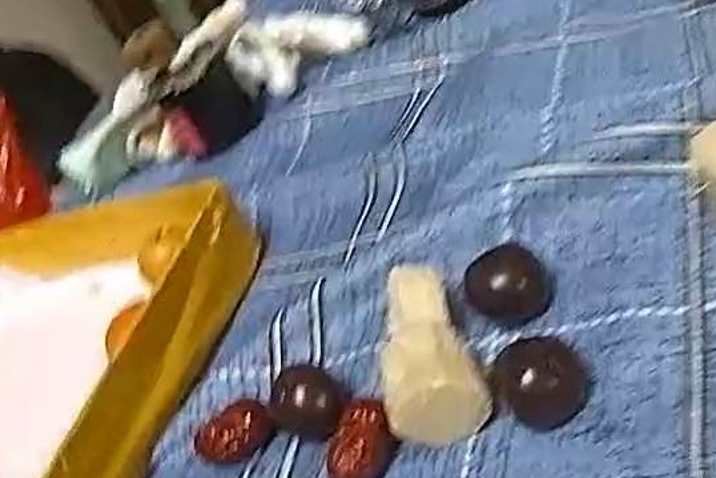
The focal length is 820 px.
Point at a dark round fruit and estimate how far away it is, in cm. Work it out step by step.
Position in the image: (509, 285)
Endpoints: (473, 308), (541, 265)
Apparent span = sqrt((541 - 473)^2 + (308 - 265)^2) = 80 px
Actual span: about 2.7 cm
Distance from the camera = focal length * actual span / apparent span = 820 * 2.7 / 80 = 27.7 cm
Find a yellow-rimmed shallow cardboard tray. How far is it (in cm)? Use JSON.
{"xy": [103, 460], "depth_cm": 28.1}
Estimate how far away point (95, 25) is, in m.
1.822
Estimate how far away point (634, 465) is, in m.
0.214
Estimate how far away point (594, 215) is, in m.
0.298
